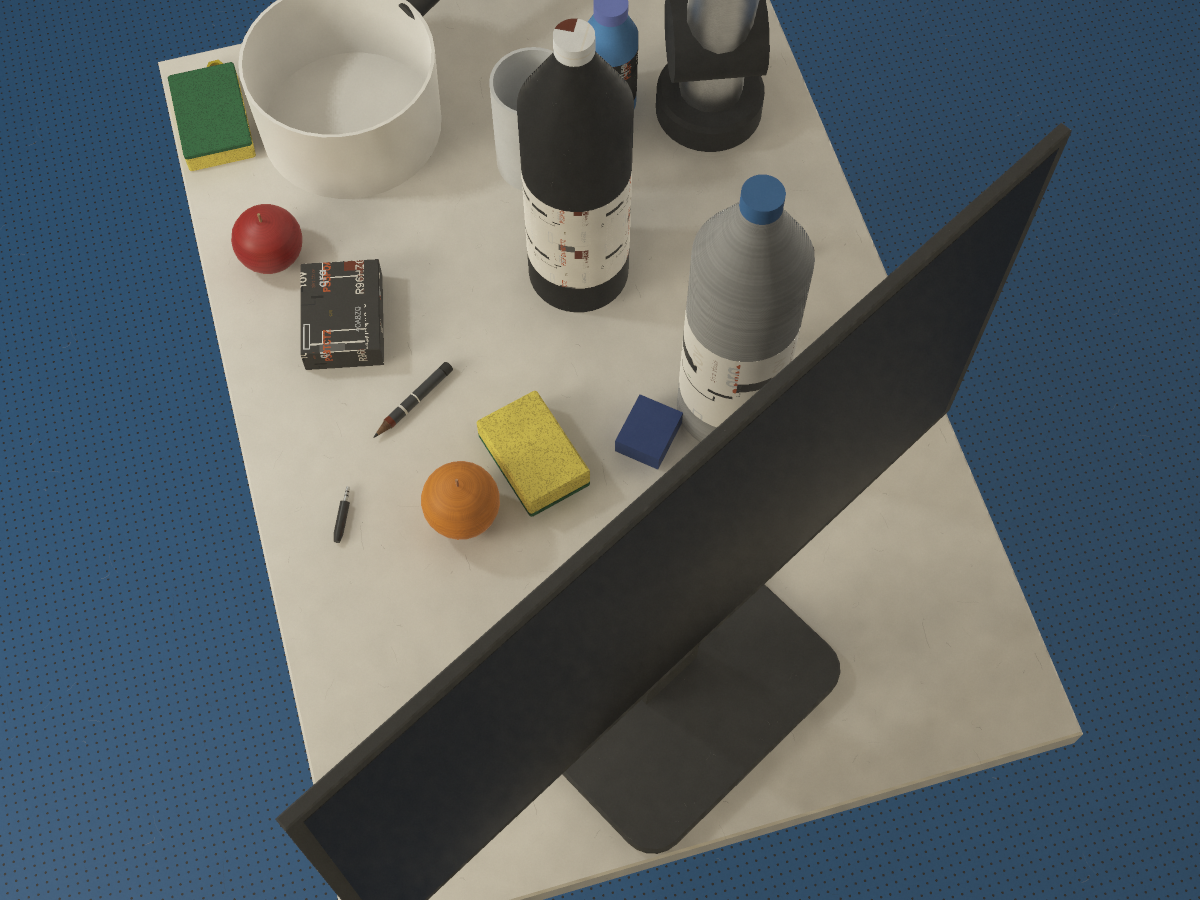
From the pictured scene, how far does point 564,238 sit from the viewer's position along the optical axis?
50.86 inches

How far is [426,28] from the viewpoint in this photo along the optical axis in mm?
1409

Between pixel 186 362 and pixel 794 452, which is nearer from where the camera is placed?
pixel 794 452

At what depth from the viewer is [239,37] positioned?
2.408 m

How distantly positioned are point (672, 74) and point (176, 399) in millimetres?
1014

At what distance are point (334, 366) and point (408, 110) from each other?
22.8cm

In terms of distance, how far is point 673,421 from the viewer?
1329 mm

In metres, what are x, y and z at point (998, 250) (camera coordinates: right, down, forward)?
(0.249, -0.124, 1.004)

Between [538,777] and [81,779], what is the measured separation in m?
1.039

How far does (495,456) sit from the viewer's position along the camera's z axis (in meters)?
1.319

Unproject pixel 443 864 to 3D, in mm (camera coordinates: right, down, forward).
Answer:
(-103, 272, 1055)

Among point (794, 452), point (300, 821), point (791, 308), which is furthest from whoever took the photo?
point (791, 308)

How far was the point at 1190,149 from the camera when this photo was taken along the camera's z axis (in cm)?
232.4

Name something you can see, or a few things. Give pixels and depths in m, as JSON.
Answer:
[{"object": "bottle", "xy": [576, 172], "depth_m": 1.209}, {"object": "box", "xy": [341, 314], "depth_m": 1.362}]

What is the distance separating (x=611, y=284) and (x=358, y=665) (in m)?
0.386

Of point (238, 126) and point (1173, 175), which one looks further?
point (1173, 175)

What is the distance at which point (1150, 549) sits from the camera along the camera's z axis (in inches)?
81.00

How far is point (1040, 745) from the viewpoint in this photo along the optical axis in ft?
4.049
